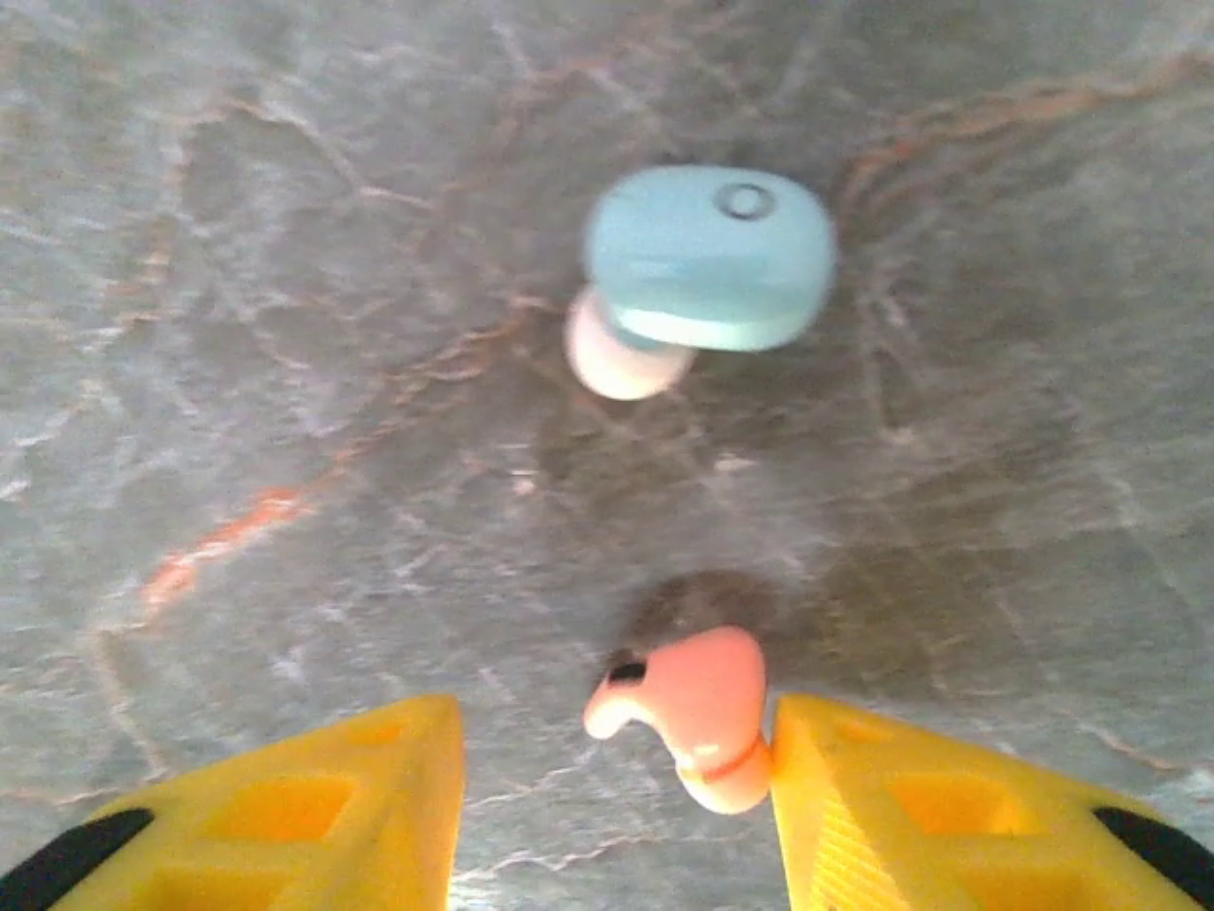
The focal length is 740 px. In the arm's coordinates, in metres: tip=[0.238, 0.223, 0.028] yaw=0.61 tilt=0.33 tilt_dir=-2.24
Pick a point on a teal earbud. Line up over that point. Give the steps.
Teal earbud: at (708, 257)
Where the gripper would land: (631, 692)
Gap right in the image ~ 0.008 m
Gap up in the image ~ 0.060 m
Image right, in the arm's axes = (cos(yaw), sin(yaw)) = (cos(0.61), sin(0.61)) = (0.820, 0.573)
Image up, in the arm's axes = (-sin(yaw), cos(yaw)) = (-0.573, 0.820)
Move = gap right * image right + gap up * image up = 0.008 * (0.820, 0.573) + 0.060 * (-0.573, 0.820) = (-0.028, 0.054) m
Target = tip + move = (0.238, 0.223) + (-0.028, 0.054) = (0.210, 0.277) m
Distance to move = sqrt((-0.028)**2 + 0.054**2) = 0.061 m
Lined up to begin with (within 0.02 m)? 0.061 >= 0.02, so no
